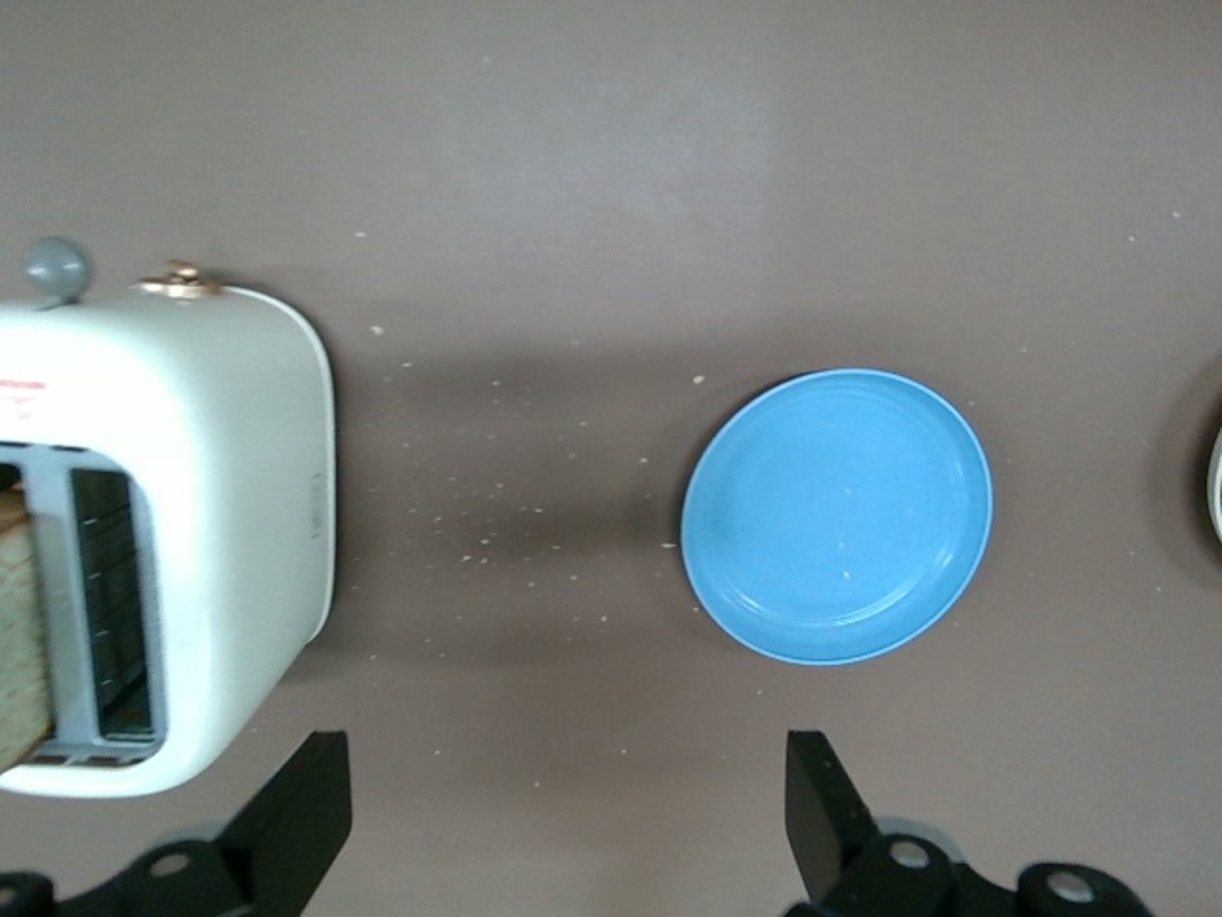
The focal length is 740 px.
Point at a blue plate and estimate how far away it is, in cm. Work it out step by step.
Location: (839, 518)
Endpoints: (724, 629), (950, 403)
Span in pixels = √((950 − 724)² + (629 − 403)²) = 320 px
True span ≈ 19.9 cm
Depth = focal length × true span / span in pixels = 740 × 19.9 / 320 = 46.0 cm
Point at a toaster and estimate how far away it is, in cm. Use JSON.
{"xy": [212, 497], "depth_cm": 30.9}
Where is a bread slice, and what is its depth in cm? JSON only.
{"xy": [16, 612], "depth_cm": 29.9}
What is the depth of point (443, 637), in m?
0.500
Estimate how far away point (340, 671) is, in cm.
50.4
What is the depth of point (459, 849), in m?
0.550
